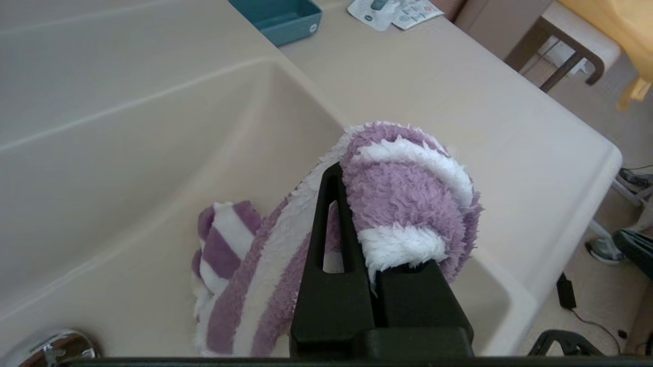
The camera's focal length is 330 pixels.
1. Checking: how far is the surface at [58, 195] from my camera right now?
10.9 inches
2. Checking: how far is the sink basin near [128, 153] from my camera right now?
11.7 inches
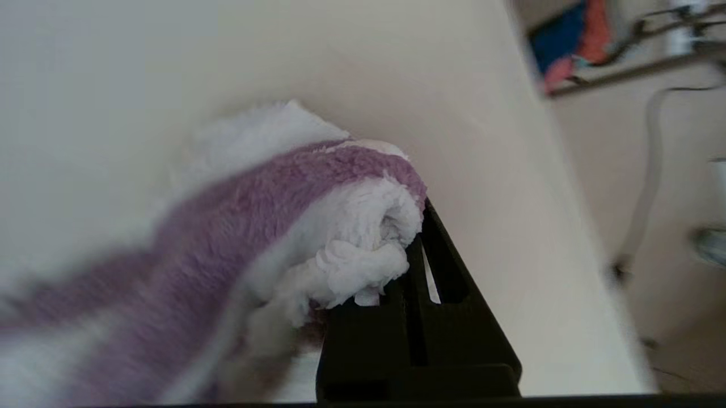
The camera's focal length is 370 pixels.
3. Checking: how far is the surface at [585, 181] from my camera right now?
42.9 inches
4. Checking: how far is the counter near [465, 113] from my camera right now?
5.3 inches
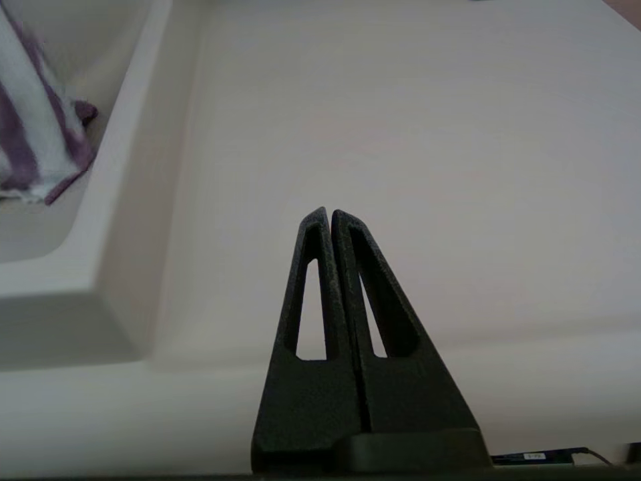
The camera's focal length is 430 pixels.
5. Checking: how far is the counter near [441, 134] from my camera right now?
11.1 inches
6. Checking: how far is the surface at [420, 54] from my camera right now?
13.4 inches
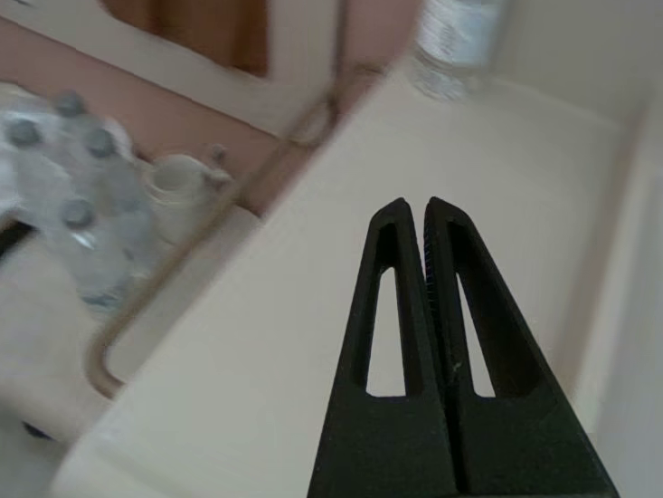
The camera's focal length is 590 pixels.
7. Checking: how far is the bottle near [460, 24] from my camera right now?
20.7 inches
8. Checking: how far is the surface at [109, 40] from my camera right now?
34.1 inches
